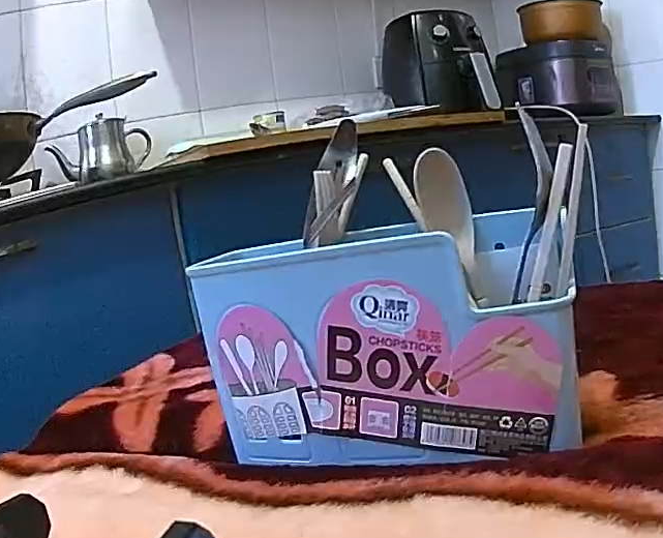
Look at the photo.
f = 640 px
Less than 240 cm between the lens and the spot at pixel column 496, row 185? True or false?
True
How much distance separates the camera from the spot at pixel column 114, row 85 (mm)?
The camera is 977 mm from the spot at pixel column 114, row 85.
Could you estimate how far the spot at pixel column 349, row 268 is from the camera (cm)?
Its depth is about 28.4 cm.
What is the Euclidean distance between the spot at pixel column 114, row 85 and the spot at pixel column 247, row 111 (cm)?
Just about 52.0 cm.
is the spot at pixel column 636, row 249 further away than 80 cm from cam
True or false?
True
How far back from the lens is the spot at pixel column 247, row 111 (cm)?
That's 146.7 cm.
